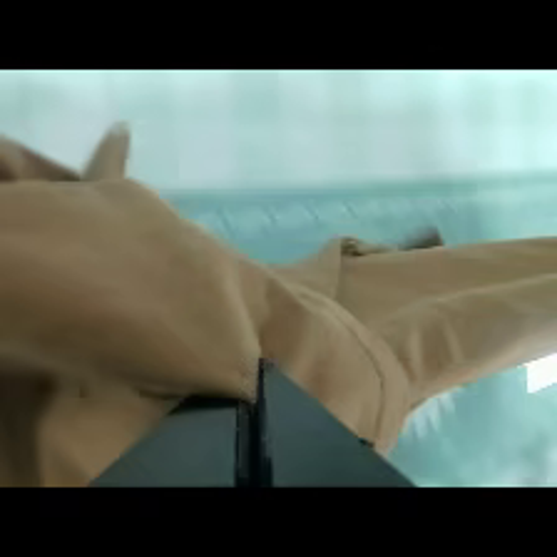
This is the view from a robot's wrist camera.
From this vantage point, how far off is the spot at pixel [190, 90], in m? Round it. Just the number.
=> 0.34
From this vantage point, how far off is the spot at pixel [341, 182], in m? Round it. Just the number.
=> 0.41
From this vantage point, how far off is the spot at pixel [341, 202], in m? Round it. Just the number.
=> 0.41
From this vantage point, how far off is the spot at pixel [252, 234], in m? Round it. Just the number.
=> 0.37
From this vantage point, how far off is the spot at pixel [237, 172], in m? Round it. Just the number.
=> 0.36
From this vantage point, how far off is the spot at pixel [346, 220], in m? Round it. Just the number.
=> 0.41
